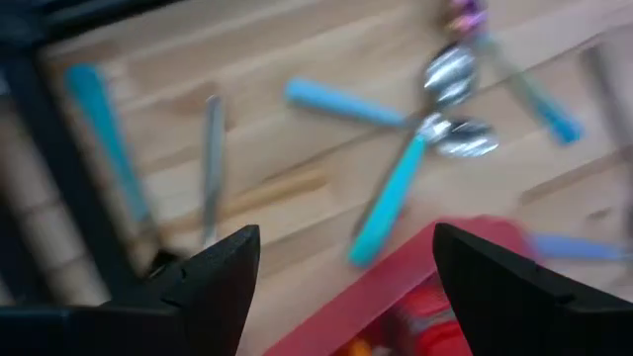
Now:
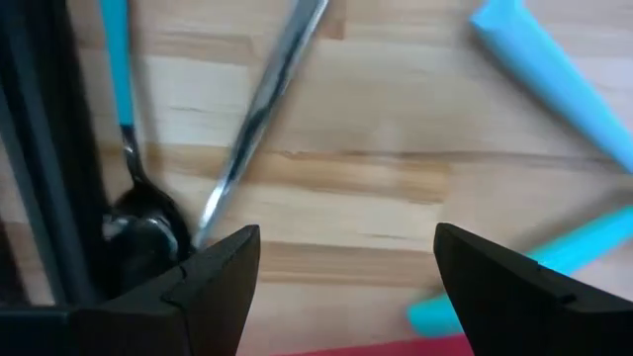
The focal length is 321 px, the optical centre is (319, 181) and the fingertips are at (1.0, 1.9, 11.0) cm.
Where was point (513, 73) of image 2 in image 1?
[318, 109]
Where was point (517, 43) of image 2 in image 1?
[308, 96]
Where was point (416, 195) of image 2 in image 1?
[312, 185]
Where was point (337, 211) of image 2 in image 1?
[276, 214]
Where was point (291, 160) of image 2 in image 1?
[237, 197]
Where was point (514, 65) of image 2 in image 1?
[315, 105]
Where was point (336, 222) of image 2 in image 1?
[279, 221]
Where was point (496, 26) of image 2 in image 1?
[296, 94]
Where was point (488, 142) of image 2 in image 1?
[326, 143]
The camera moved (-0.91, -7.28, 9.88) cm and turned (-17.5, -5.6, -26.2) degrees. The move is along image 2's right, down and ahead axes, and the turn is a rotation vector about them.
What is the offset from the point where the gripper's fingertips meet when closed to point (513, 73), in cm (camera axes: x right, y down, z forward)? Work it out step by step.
Match in image 1: (318, 109)
Lens distortion: small
Without the rotation = (318, 109) rotated by (17.5, 5.6, 26.2) degrees = (411, 13)
Disparity in x = 411 - 513 = -102 px
Pixels from centre = 411 - 319 = 92 px
Depth = (focal length * move right - pixels from centre * move ahead) / disparity = (321 * (-0.91) - 92 * 9.88) / (-102) = (-292.11 - 908.96) / (-102) = -1201.07 / (-102) = 11.8 cm
Right of the camera = (x - centre x) * depth / focal length = (513 - 319) * 11.8 / 321 = 7.1 cm
Down from the camera = (y - centre y) * depth / focal length = (73 - 181) * 11.8 / 321 = -4.0 cm
From the fingertips = (right, down, depth) - fingertips = (7.1, -4.0, 11.8) - (1.0, 1.9, 11.0) = (6.1, -5.9, 0.8) cm
Is that point where the fingertips would close? no
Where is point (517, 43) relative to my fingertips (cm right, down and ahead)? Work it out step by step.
Match in image 1: (308, 96)
Lens distortion: small
Without the rotation = (308, 96) rotated by (17.5, 5.6, 26.2) degrees = (408, -7)
Disparity in x = 408 - 517 = -109 px
Pixels from centre = 408 - 319 = 89 px
Depth = (focal length * move right - pixels from centre * move ahead) / disparity = (321 * (-0.91) - 89 * 9.88) / (-109) = (-292.11 - 879.32) / (-109) = -1171.43 / (-109) = 10.7 cm
Right of the camera = (x - centre x) * depth / focal length = (517 - 319) * 10.7 / 321 = 6.6 cm
Down from the camera = (y - centre y) * depth / focal length = (43 - 181) * 10.7 / 321 = -4.6 cm
From the fingertips = (right, down, depth) - fingertips = (6.6, -4.6, 10.7) - (1.0, 1.9, 11.0) = (5.6, -6.5, -0.3) cm
Is that point where the fingertips would close? no
